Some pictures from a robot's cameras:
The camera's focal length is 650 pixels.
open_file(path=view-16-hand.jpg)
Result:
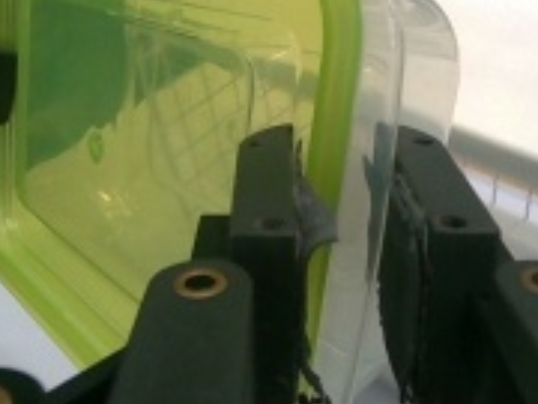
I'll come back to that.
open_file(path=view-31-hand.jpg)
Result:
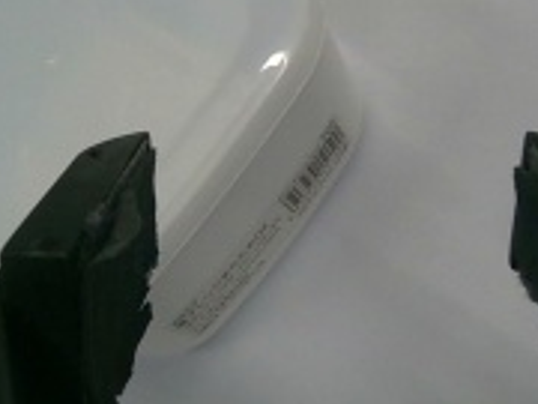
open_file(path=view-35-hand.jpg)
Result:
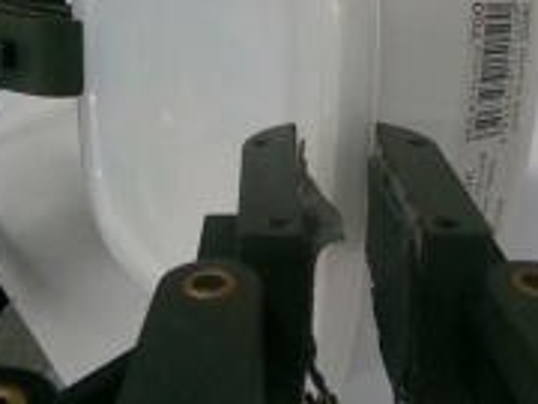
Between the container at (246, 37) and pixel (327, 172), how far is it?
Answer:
About 4.0 cm
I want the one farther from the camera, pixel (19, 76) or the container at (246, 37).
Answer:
Pixel (19, 76)
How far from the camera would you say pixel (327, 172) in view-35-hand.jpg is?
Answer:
About 10.6 cm
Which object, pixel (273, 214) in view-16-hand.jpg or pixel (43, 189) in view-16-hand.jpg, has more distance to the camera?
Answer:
Pixel (43, 189) in view-16-hand.jpg
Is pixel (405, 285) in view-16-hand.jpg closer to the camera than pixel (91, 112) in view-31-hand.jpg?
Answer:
Yes
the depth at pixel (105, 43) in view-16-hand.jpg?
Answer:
About 17.8 cm
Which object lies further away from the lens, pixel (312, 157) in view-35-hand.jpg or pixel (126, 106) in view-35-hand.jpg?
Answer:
Pixel (126, 106) in view-35-hand.jpg
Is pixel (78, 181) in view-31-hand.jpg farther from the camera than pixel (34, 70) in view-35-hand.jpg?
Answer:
No
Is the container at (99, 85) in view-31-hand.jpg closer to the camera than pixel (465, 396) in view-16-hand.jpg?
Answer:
No
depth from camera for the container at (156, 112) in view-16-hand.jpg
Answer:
About 17.5 cm
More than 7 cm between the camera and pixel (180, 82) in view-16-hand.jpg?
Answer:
Yes
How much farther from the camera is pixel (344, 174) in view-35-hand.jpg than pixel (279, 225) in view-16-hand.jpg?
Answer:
3.2 cm
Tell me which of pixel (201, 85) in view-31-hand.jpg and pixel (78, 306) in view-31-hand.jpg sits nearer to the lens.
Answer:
Pixel (78, 306) in view-31-hand.jpg
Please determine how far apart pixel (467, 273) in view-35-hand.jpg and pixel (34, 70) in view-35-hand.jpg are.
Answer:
About 15.7 cm
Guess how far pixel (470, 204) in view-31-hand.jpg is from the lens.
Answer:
About 18.0 cm
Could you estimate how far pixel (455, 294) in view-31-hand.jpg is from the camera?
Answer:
About 17.4 cm
